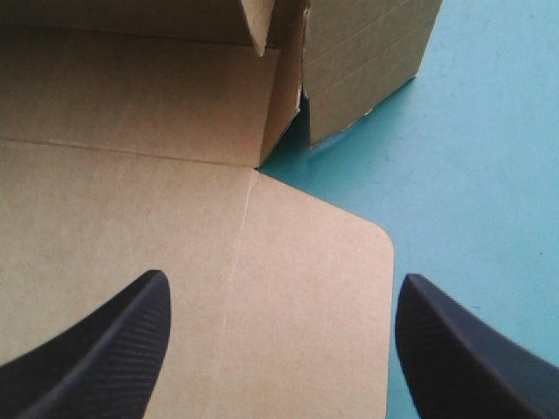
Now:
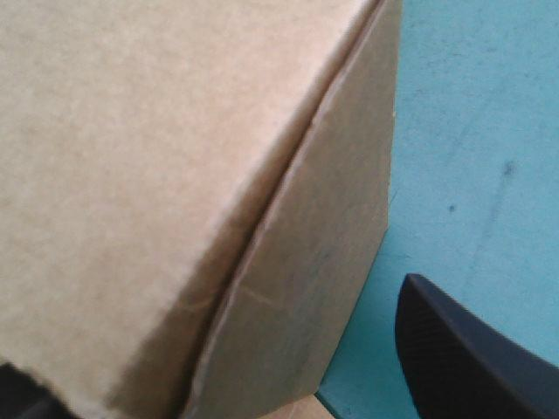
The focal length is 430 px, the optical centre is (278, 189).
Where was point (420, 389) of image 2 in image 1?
on the gripper
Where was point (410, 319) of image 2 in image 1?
on the gripper
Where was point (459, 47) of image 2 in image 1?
out of view
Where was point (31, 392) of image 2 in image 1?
on the gripper
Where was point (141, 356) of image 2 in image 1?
on the gripper
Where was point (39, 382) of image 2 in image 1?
on the gripper
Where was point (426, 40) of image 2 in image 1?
out of view
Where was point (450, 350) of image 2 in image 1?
on the gripper
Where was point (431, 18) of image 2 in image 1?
out of view
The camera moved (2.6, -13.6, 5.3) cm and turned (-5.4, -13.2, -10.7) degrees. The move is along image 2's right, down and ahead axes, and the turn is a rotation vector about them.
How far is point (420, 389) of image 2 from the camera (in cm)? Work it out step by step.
In image 1: it moves with the camera, so can't triangulate
Depth by eye: about 10.4 cm
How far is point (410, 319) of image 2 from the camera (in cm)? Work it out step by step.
In image 1: it moves with the camera, so can't triangulate
Depth by eye: about 11.0 cm
